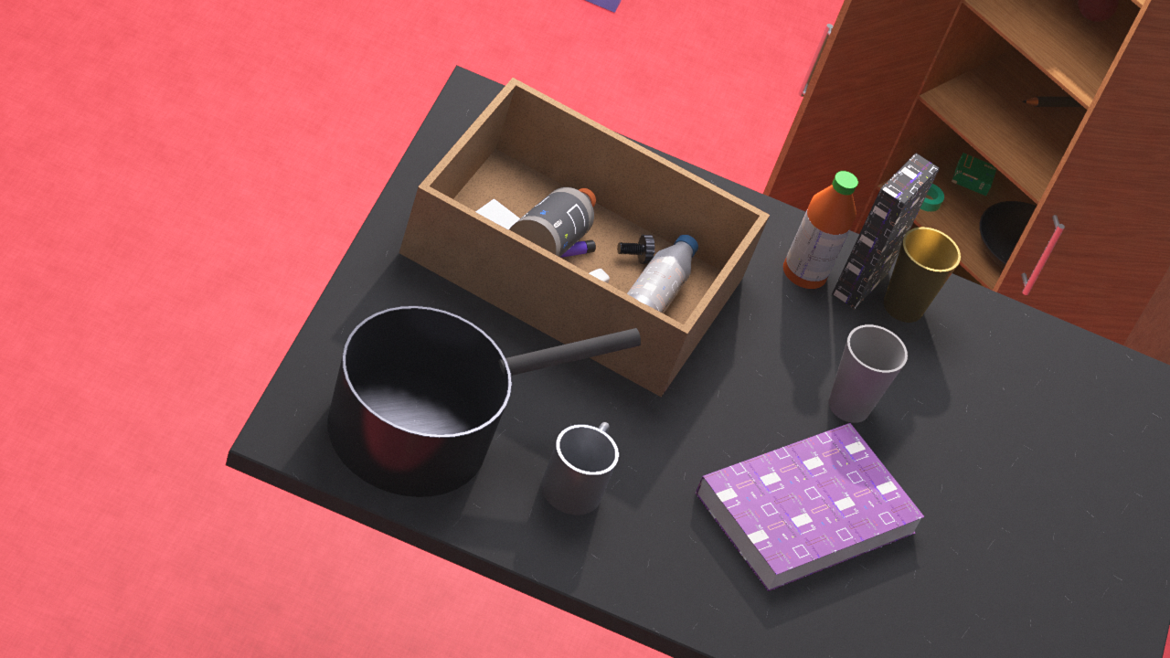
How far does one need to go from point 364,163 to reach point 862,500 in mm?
1798

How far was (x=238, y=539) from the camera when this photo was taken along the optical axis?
168.02 inches

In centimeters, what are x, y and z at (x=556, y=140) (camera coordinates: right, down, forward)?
(-3.8, -24.6, 357.8)

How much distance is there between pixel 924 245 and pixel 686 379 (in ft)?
1.28

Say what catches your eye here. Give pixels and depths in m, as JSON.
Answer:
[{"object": "bolt", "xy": [639, 249], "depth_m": 3.541}, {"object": "bottle", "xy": [665, 274], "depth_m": 3.478}]

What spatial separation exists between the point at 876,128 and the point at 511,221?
137.5 centimetres

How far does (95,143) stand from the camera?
476.3 cm

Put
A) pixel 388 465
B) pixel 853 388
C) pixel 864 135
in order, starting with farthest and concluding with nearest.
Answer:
pixel 864 135 > pixel 853 388 > pixel 388 465

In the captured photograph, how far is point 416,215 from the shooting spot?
134.29 inches

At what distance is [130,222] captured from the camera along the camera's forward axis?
15.286 ft

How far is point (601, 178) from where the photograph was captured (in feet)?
11.75

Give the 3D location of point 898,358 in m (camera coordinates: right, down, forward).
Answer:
(0.392, 0.037, 3.424)

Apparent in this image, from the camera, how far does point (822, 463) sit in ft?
11.02

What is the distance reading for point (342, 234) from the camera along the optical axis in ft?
15.63

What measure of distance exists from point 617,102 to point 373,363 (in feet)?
6.44

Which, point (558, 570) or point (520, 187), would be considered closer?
point (558, 570)

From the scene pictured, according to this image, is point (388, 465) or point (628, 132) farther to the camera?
point (628, 132)

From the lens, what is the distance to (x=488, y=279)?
3.42 m
